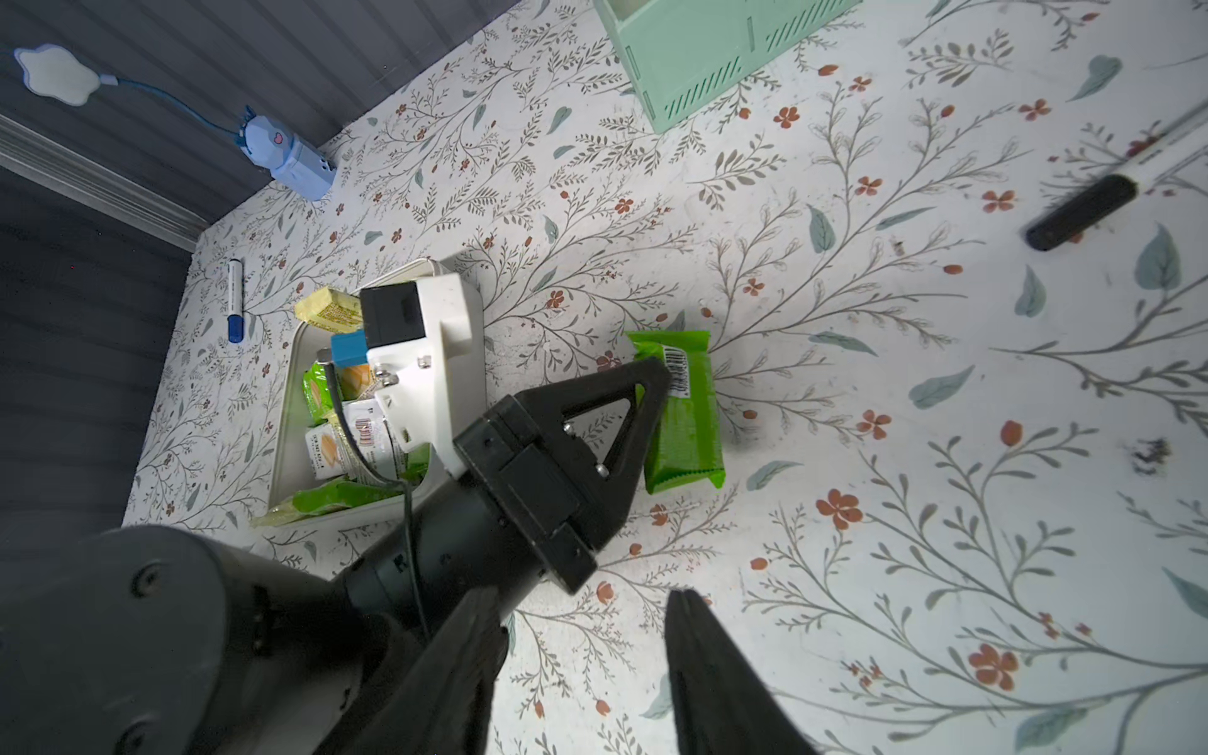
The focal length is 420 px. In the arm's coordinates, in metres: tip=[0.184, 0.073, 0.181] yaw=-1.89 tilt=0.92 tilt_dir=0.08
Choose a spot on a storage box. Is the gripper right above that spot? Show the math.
Storage box: pixel (689, 45)
Going straight down, the gripper lands at: (726, 568)
Gap right in the picture ~ 0.019 m (measured parallel to the ground, though from here the point appears left of the landing spot)
Gap up in the picture ~ 0.322 m
Picture right, in the arm's axes = (cos(yaw), sin(yaw)) = (cos(-1.89), sin(-1.89)) = (-0.314, -0.949)
Picture up, in the arm's axes = (-sin(yaw), cos(yaw)) = (0.949, -0.314)
Move = gap right * picture right + gap up * picture up = 0.019 * (-0.314, -0.949) + 0.322 * (0.949, -0.314) = (0.300, -0.119) m
New position = tip + move = (0.184, 0.073) + (0.300, -0.119) = (0.484, -0.046) m
Distance to move = sqrt(0.300**2 + (-0.119)**2) = 0.323 m
Lined up (within 0.02 m)? 0.323 >= 0.02, so no
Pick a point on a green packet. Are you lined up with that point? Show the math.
Green packet: pixel (686, 444)
Going straight down, the gripper lands at: (726, 568)
Gap right in the picture ~ -0.005 m
Gap up in the picture ~ 0.057 m
Picture right, in the arm's axes = (cos(yaw), sin(yaw)) = (cos(-1.89), sin(-1.89)) = (-0.314, -0.949)
Picture up, in the arm's axes = (-sin(yaw), cos(yaw)) = (0.949, -0.314)
Move = gap right * picture right + gap up * picture up = -0.005 * (-0.314, -0.949) + 0.057 * (0.949, -0.314) = (0.056, -0.013) m
New position = tip + move = (0.184, 0.073) + (0.056, -0.013) = (0.240, 0.060) m
Distance to move = sqrt(0.056**2 + (-0.013)**2) = 0.057 m
Lined up (within 0.02 m)? 0.057 >= 0.02, so no
